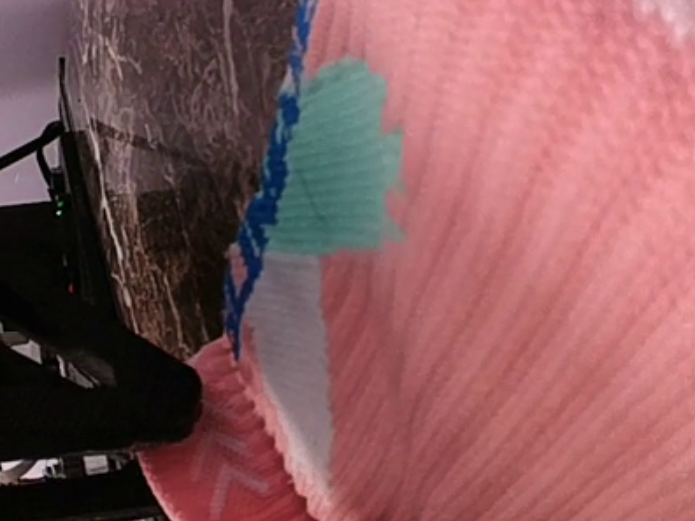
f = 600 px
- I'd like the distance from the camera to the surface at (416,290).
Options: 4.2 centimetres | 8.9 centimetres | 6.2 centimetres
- 6.2 centimetres
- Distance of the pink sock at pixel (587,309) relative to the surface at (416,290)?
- 2.2 centimetres
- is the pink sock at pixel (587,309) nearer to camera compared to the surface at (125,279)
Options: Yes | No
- Yes
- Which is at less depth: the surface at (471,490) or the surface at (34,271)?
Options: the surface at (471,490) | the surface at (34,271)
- the surface at (471,490)
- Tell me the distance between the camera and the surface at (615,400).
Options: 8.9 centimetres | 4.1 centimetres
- 4.1 centimetres
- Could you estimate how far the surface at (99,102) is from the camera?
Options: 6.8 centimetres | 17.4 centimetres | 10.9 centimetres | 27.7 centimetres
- 27.7 centimetres
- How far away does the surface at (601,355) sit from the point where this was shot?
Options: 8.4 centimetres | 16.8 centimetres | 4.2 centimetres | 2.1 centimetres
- 4.2 centimetres
